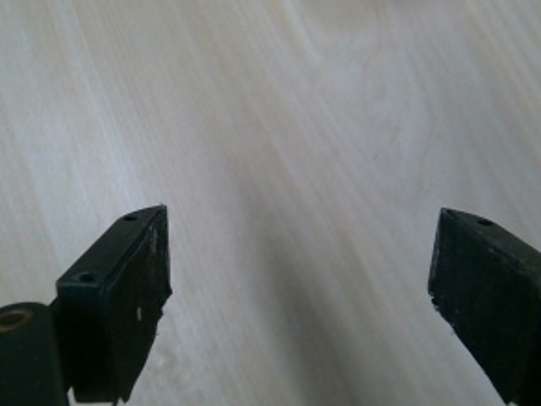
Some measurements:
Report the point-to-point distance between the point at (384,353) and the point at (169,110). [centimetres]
approx 12.0 cm

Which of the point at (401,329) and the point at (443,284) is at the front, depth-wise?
The point at (443,284) sits closer.

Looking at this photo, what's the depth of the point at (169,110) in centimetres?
15.7 cm.

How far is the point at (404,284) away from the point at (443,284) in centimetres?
Around 5.6 cm.

